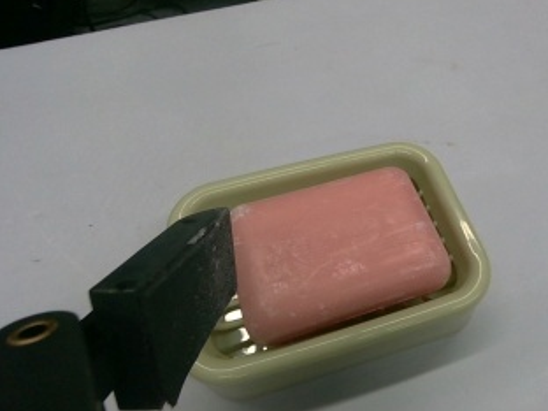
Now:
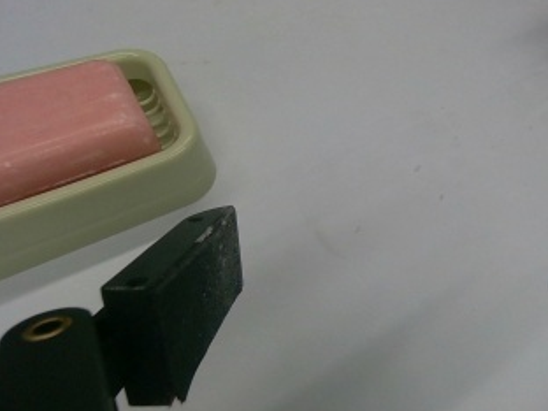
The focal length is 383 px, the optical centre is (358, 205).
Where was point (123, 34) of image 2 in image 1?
[363, 100]
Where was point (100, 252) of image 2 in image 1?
[361, 379]
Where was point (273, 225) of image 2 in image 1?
[546, 383]
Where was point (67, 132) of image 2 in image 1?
[374, 268]
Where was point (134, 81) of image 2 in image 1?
hidden
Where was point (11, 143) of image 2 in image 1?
[321, 274]
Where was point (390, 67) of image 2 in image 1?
out of view
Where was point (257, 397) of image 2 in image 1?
out of view
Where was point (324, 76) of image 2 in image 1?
out of view
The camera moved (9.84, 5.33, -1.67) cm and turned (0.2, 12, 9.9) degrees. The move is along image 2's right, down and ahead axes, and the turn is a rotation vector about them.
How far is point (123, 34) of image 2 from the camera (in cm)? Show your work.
In image 1: (363, 100)
Lens distortion: small
Corrected for the turn = (363, 100) rotated by (-0.2, -12, -9.9) degrees = (264, 107)
Parallax in x = 264 - 123 = 141 px
Pixels from centre = 264 - 358 = -94 px
Depth = (focal length * move right - pixels from centre * move ahead) / parallax = (383 * 9.84 - (-94) * (-1.67)) / 141 = (3768.72 - 156.98) / 141 = 3611.74 / 141 = 25.6 cm
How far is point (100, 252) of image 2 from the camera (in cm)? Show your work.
In image 1: (361, 379)
Lens distortion: small
Corrected for the turn = (361, 379) rotated by (-0.2, -12, -9.9) degrees = (311, 387)
Parallax in x = 311 - 100 = 211 px
Pixels from centre = 311 - 358 = -47 px
Depth = (focal length * move right - pixels from centre * move ahead) / parallax = (383 * 9.84 - (-47) * (-1.67)) / 211 = (3768.72 - 78.49) / 211 = 3690.23 / 211 = 17.5 cm
